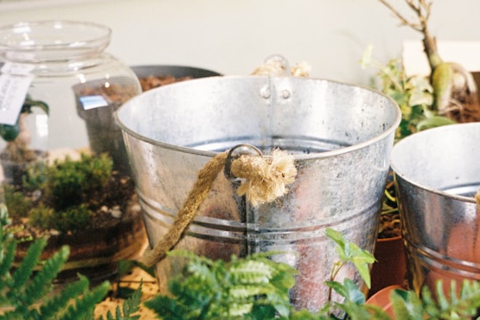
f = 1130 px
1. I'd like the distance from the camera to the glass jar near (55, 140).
1.28 m
